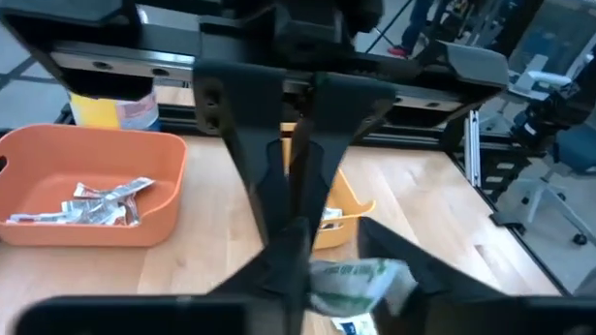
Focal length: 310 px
What's the depth to the orange bin @ (87, 193) (cm)? Round it.
41 centimetres.
Is it the case that the point at (424, 134) lies farther from the camera than the point at (394, 219)?
Yes.
Need depth of the point at (209, 285) from the camera. Use cm. Round it.
35 centimetres.
